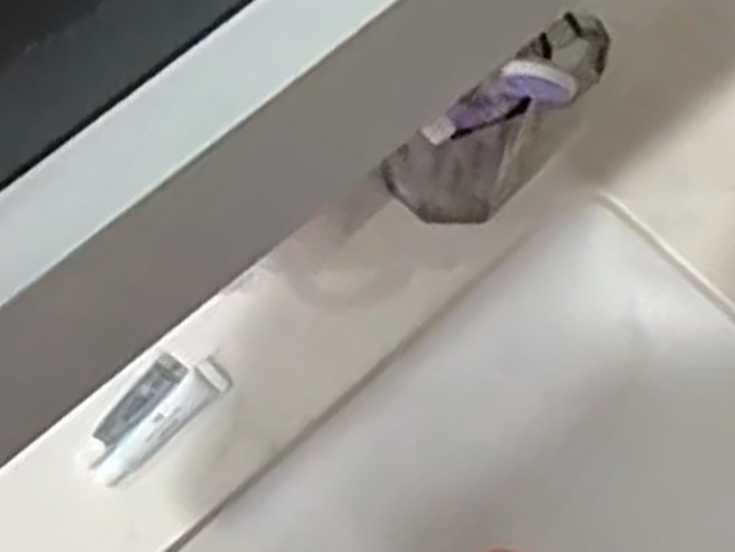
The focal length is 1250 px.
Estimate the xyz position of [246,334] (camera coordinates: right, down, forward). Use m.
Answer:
(-0.058, 0.028, 0.605)

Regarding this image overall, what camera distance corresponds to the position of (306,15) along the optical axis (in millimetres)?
206

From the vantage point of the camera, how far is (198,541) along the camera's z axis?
60.2 centimetres

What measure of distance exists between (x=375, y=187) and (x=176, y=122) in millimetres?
426

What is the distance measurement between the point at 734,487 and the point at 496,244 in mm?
216

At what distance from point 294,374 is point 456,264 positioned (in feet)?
0.315

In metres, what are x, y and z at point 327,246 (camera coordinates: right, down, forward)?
(-0.020, -0.015, 0.619)

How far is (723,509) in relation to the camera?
0.705 metres

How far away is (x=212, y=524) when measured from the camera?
0.605 m

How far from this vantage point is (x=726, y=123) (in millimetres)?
610

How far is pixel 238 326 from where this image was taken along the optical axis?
0.606 metres

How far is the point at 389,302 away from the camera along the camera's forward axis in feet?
2.012

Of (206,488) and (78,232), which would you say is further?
(206,488)

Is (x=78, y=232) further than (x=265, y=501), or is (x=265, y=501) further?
(x=265, y=501)

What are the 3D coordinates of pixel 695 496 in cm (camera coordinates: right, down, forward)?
(18.7, 12.5, 70.8)

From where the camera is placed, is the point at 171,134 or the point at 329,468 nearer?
the point at 171,134

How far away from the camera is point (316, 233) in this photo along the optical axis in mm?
619

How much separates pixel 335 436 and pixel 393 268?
90 millimetres

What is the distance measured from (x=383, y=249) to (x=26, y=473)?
7.84 inches

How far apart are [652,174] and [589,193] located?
0.107 ft

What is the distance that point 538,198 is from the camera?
2.049 feet

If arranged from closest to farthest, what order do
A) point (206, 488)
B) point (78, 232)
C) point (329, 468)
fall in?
1. point (78, 232)
2. point (206, 488)
3. point (329, 468)

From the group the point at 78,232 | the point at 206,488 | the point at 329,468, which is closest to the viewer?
the point at 78,232
